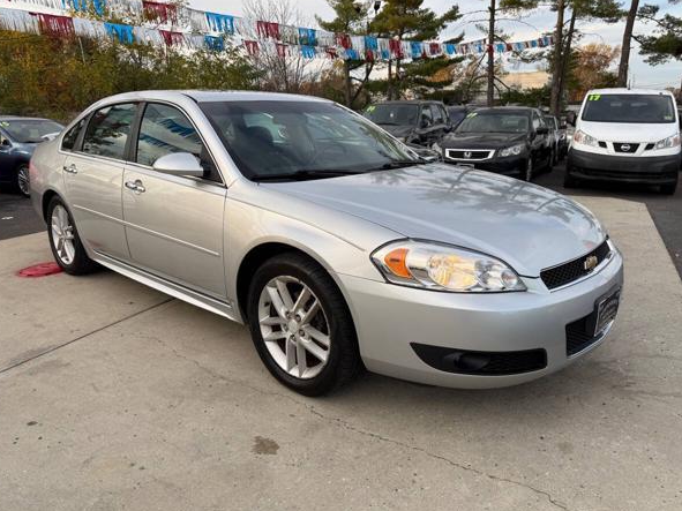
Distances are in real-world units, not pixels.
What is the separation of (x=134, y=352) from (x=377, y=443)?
1688 mm

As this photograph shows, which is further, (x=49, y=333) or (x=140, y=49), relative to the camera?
(x=140, y=49)

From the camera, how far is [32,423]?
2.52 metres

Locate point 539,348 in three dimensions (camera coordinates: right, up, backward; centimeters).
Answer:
(82, -39, -221)

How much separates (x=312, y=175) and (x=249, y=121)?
1.93 feet

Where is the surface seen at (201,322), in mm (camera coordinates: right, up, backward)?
(-958, -459, -3615)

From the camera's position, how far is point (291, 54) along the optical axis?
54.4ft

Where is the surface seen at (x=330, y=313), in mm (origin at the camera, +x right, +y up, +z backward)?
(-47, -259, -2373)

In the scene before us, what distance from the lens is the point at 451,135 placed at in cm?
1031

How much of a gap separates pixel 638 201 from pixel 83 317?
27.1 ft

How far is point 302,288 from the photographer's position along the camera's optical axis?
255 centimetres

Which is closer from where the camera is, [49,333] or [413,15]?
[49,333]

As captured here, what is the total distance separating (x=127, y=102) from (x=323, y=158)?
1.61m

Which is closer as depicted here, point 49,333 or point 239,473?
point 239,473

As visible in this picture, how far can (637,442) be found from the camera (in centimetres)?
231

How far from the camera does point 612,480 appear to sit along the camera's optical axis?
6.83ft

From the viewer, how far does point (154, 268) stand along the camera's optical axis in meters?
3.41

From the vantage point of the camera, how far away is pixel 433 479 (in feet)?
6.90

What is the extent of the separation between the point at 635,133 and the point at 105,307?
8.45m

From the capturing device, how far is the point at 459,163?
9251 mm

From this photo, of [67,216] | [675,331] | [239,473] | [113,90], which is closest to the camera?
[239,473]

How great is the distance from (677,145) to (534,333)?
320 inches

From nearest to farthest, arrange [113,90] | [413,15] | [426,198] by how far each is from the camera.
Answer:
[426,198], [113,90], [413,15]
